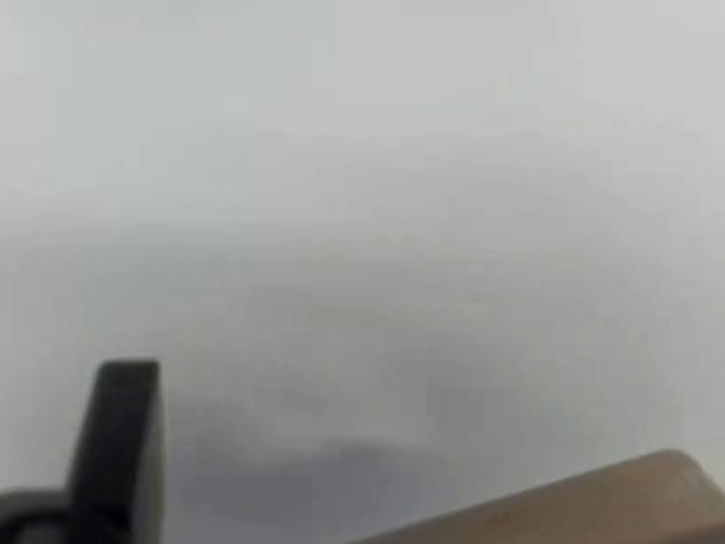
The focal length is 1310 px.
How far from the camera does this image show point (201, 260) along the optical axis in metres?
0.24

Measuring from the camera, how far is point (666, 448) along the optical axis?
0.881 ft

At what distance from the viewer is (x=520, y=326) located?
257 millimetres

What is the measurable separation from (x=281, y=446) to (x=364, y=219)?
0.05 meters

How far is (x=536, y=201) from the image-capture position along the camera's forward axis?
0.823ft

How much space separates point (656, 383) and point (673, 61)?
0.06 m

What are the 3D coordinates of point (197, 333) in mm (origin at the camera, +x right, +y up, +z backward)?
(-32, -12, -249)

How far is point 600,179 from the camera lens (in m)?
0.25

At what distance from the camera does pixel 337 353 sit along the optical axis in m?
0.25

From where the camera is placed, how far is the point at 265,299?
0.817ft

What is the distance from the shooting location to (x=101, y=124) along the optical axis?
0.23m

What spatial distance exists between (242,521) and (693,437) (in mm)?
92

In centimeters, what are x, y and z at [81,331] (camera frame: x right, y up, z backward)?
(-5.3, -1.1, -24.5)

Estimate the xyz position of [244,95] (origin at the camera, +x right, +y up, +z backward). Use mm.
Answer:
(-22, 32, -237)

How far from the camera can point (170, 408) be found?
0.829ft
